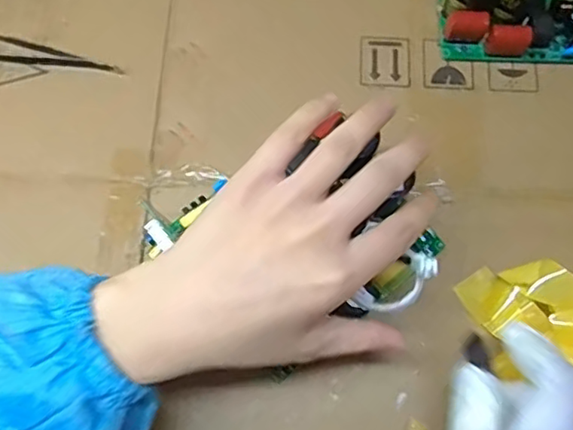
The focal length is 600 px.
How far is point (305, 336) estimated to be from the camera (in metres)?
0.281

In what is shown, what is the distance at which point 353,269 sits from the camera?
0.262m

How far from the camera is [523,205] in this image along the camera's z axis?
403 mm

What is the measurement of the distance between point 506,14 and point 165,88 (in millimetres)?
242

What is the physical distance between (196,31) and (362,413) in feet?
0.948

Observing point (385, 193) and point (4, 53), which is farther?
point (4, 53)

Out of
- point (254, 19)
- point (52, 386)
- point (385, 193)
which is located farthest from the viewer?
point (254, 19)

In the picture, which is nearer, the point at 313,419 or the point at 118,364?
the point at 118,364

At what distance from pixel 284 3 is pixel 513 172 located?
0.209 metres

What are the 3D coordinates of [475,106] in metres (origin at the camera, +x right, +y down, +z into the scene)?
(0.135, -0.077, 0.423)

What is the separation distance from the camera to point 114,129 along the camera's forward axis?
0.415 meters

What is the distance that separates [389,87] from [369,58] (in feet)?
0.091

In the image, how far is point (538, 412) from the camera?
26.1cm

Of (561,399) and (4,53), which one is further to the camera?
(4,53)

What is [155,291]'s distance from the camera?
26.3cm

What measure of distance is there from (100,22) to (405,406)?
337mm

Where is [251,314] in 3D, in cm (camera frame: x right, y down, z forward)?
(-1.5, 4.3, 25.8)

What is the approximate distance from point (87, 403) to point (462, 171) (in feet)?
0.925

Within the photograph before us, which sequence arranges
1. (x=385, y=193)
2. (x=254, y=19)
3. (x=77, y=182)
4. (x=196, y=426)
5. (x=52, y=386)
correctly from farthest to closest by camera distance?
(x=254, y=19), (x=77, y=182), (x=196, y=426), (x=385, y=193), (x=52, y=386)

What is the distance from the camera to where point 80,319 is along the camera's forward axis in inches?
10.24

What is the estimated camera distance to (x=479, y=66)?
0.429m

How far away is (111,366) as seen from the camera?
257 millimetres

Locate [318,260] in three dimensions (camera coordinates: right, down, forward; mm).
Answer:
(14, 20, 258)
